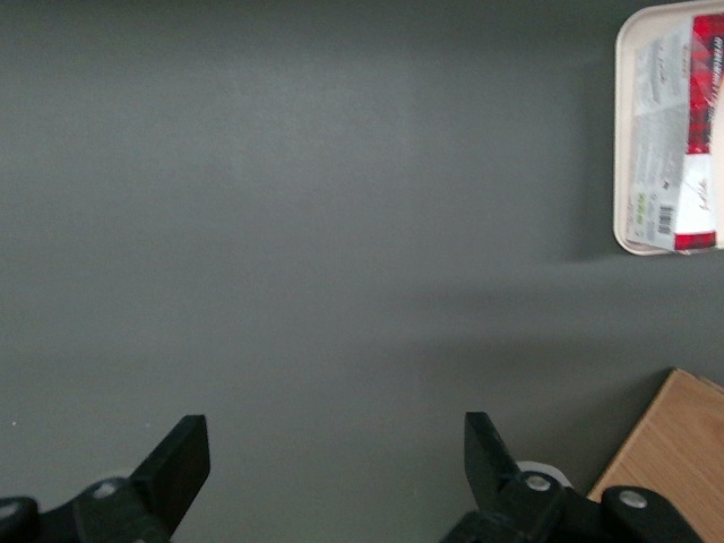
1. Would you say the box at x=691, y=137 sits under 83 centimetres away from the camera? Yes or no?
yes
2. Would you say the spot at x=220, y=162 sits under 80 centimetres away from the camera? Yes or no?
yes
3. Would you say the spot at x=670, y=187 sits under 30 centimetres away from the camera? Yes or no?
no
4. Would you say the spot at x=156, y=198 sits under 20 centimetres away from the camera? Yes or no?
no
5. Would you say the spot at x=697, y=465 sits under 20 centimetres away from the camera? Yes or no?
no
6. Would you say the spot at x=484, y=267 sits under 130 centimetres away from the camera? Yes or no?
yes
